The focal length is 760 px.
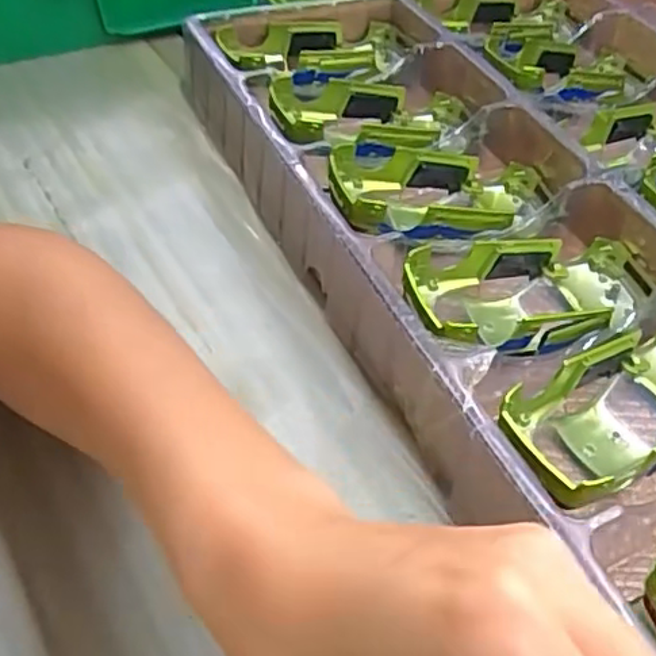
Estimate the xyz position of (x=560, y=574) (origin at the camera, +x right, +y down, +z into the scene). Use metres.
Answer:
(0.047, 0.049, 0.148)

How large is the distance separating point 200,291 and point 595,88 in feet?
0.974

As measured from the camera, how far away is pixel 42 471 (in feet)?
1.071

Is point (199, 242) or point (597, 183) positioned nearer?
point (597, 183)

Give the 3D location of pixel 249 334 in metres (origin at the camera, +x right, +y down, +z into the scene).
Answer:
(-0.037, 0.003, 0.383)

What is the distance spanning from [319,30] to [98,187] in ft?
0.629

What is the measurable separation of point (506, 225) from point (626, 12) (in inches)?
10.06

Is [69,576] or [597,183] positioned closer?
[69,576]

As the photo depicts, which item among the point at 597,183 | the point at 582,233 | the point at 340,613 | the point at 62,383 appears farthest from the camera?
the point at 582,233

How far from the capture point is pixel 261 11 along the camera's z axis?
1.686ft

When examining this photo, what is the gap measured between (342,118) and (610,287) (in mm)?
193

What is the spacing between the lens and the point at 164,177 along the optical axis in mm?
455

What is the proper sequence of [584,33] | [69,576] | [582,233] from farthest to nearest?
[584,33] → [582,233] → [69,576]

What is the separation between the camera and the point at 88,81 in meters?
0.536

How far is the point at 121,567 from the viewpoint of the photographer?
0.966 feet

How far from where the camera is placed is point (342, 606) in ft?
0.515

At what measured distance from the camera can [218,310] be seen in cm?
39.4

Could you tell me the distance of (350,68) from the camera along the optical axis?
494 mm

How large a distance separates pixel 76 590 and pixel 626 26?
50.0 centimetres

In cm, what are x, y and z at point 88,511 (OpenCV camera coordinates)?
(-8.9, 7.0, 31.0)

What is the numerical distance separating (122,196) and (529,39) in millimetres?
299

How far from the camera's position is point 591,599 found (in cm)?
14.8

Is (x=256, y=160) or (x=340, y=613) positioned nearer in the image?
(x=340, y=613)
